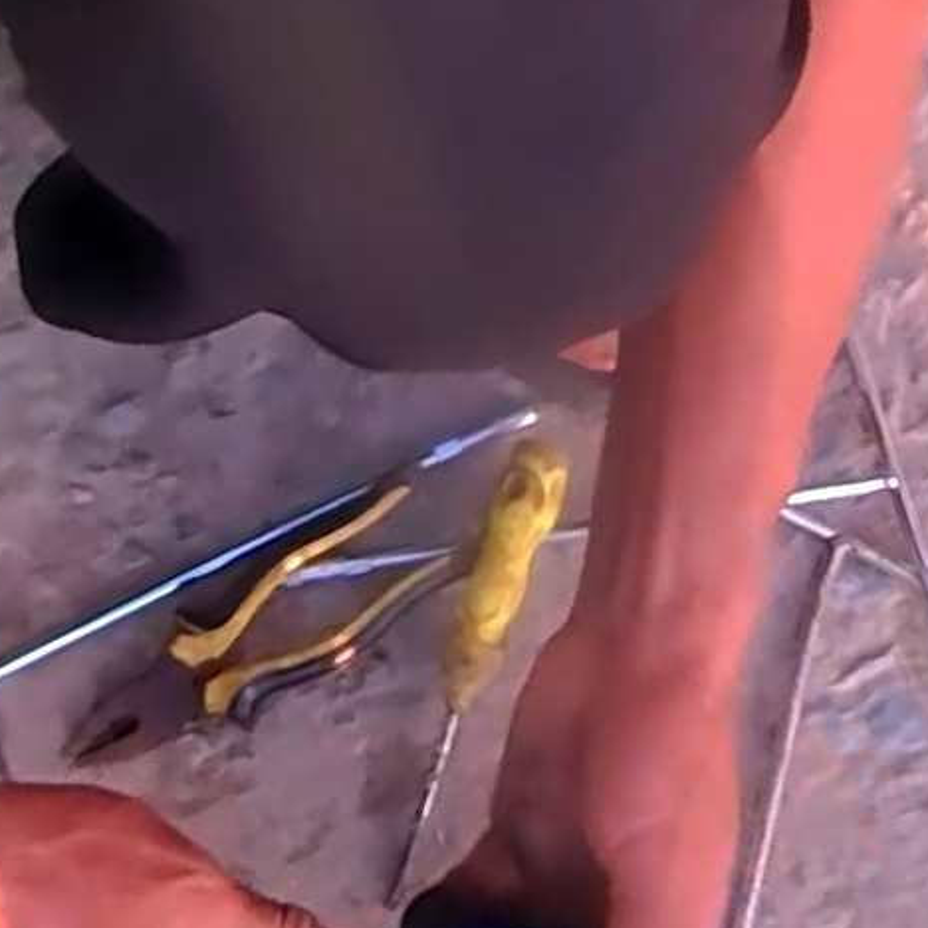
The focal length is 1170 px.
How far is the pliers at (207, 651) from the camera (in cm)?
51.5
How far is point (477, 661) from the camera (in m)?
0.49
